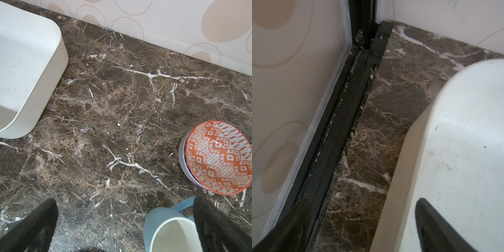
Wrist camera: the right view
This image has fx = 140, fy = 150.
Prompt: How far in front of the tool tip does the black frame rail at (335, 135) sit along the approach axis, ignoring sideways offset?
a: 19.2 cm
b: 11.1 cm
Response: b: 11.1 cm

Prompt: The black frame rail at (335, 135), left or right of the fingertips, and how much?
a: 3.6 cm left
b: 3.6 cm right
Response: a: 3.6 cm left

